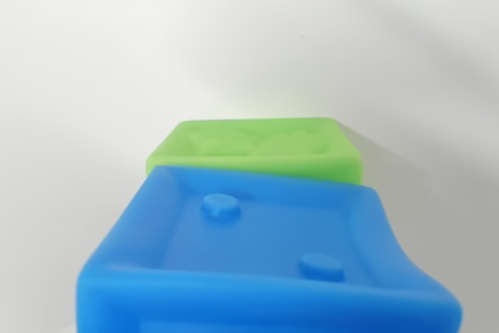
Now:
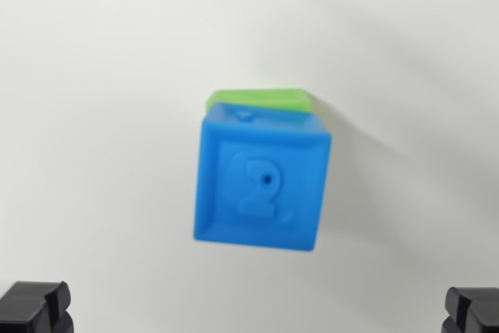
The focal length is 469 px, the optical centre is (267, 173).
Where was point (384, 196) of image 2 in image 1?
[469, 295]
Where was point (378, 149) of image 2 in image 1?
[463, 219]
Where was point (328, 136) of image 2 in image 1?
[455, 297]
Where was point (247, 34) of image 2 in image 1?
[235, 22]
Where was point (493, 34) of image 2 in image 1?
out of view
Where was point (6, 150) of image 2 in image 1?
out of view
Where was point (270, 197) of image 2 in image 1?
out of view
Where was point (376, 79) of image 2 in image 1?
[466, 100]
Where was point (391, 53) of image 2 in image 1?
[494, 54]
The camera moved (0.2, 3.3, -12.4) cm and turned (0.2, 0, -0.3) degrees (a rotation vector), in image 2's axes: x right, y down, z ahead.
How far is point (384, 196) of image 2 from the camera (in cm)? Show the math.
In image 1: (469, 295)
Lens distortion: small
With the camera's turn undone = (469, 295) rotated by (-0.2, 0, 0.3) degrees = (469, 298)
Disparity in y = 298 - 196 = 102 px
Pixels from centre = 298 - 173 = 125 px
Depth = (focal length * move down - pixels from centre * move ahead) / disparity = (469 * 3.3 - 125 * (-12.4)) / 102 = (1547.7 - (-1550)) / 102 = 3097.7 / 102 = 30.4 cm
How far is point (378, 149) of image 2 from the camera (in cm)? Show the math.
In image 1: (463, 219)
Lens distortion: small
With the camera's turn undone = (463, 219) rotated by (-0.2, 0, 0.3) degrees = (463, 222)
Disparity in x = 463 - 378 = 85 px
Pixels from centre = 463 - 267 = 196 px
Depth = (focal length * move right - pixels from centre * move ahead) / disparity = (469 * 0.2 - 196 * (-12.4)) / 85 = (93.8 - (-2430.4)) / 85 = 2524.2 / 85 = 29.7 cm
